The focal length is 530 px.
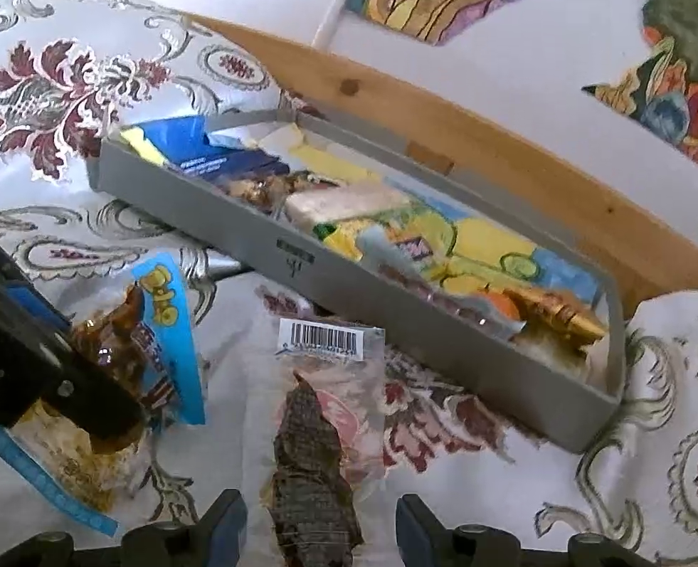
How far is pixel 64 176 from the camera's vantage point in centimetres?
33.8

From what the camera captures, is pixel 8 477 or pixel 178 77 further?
pixel 178 77

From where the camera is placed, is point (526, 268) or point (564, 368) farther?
point (526, 268)

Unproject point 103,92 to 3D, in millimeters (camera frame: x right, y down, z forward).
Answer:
(-194, -163, 383)

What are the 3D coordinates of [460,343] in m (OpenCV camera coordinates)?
(0.054, 0.028, 0.255)

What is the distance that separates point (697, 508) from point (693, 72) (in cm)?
47.2

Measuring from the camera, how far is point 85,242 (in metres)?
0.30

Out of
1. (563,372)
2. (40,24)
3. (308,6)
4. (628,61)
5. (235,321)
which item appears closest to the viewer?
(563,372)

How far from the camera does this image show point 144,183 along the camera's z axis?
320mm

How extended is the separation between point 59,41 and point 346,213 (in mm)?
318

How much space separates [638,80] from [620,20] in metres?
0.07

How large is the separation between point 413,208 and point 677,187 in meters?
0.31

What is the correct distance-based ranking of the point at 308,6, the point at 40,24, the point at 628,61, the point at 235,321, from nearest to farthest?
the point at 235,321 → the point at 40,24 → the point at 628,61 → the point at 308,6

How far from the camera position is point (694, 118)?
18.24 inches

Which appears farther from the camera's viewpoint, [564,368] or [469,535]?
[564,368]

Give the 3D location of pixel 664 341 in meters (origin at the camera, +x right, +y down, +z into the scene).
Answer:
(0.208, 0.029, 0.304)

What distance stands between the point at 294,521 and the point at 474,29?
1.856 feet

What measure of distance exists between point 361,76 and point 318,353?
16.71 inches

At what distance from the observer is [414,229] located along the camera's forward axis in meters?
0.37

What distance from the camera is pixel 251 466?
0.464 feet

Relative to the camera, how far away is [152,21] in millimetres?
451

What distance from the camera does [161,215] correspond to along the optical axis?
32.4 centimetres

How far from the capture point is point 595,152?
51.2 cm
